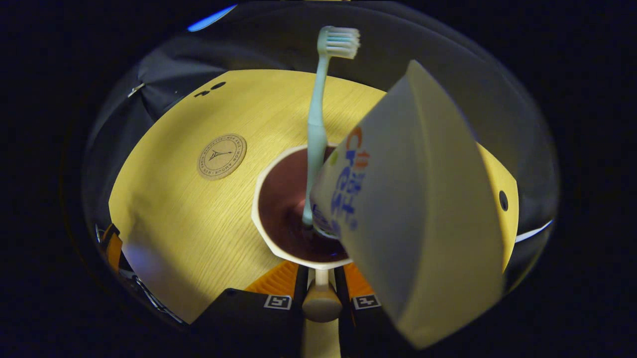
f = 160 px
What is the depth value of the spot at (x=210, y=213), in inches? 6.9 in
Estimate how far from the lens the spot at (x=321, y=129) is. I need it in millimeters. 89 mm
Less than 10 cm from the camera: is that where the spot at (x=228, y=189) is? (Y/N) N
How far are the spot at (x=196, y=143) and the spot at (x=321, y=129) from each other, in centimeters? 29.1 cm
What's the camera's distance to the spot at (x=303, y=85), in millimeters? 306 mm
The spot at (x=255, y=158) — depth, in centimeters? 21.3 cm
